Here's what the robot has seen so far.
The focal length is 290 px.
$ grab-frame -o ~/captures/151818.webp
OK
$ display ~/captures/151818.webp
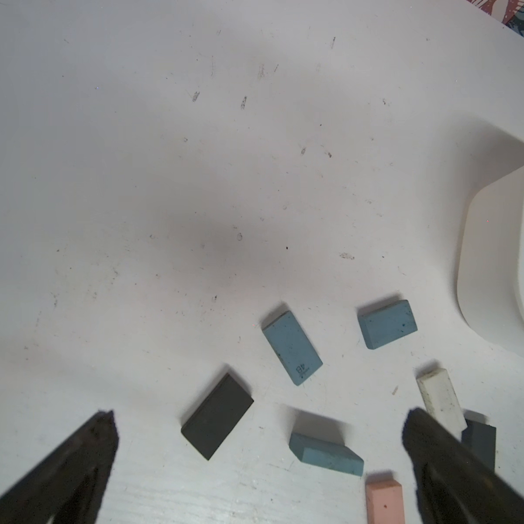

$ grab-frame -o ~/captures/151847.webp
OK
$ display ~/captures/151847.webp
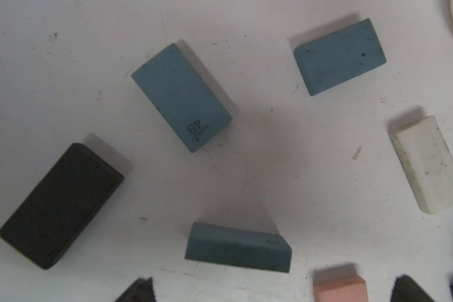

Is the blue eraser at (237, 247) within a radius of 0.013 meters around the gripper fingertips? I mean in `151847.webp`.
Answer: no
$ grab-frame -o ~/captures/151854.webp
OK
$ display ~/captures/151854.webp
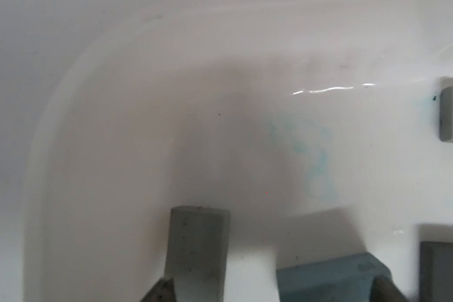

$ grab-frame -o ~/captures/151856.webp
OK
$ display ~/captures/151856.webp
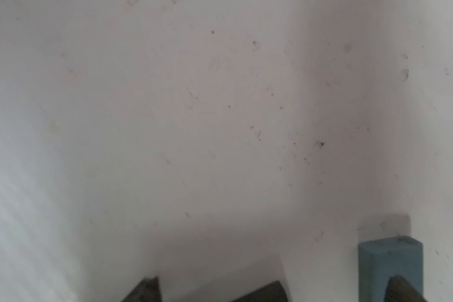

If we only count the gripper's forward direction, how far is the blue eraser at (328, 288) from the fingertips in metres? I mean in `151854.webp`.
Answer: around 0.014 meters
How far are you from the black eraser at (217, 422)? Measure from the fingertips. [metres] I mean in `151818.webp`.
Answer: around 0.114 meters
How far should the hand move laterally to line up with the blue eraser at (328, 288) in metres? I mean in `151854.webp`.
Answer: right: 0.023 meters
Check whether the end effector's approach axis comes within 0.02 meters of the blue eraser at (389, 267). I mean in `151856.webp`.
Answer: no
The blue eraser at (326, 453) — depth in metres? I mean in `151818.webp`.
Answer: around 0.193 meters
